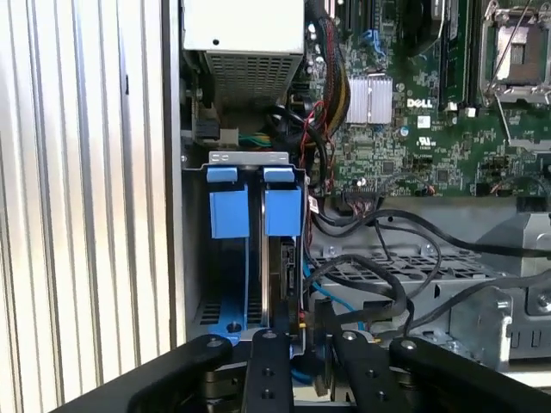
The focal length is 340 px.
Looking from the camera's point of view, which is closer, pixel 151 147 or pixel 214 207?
pixel 214 207

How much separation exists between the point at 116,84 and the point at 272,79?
0.586 feet

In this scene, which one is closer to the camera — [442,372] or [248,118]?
[442,372]

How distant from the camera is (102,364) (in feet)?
1.093

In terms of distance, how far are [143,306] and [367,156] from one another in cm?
26.6

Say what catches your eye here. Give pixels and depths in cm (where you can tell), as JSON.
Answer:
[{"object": "disk", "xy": [285, 276], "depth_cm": 20.1}, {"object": "motherboard", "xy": [430, 129], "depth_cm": 34.0}, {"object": "perforated cage", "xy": [430, 266]}]

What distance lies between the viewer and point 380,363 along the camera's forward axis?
9.2 centimetres

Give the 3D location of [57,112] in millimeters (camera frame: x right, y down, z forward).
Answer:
(-201, -91, 311)

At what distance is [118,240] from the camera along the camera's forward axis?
328mm

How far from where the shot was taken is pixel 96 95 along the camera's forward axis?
31.5 cm

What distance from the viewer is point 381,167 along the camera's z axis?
13.33 inches

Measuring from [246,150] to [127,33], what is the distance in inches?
6.99

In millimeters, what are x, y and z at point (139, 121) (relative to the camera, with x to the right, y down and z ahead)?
(-129, -85, 323)

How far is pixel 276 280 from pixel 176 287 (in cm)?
5.7

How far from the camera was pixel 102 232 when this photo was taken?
32.6 centimetres

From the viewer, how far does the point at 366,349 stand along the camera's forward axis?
101 mm

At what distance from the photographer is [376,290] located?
246 millimetres

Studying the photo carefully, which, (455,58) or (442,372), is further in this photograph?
(455,58)
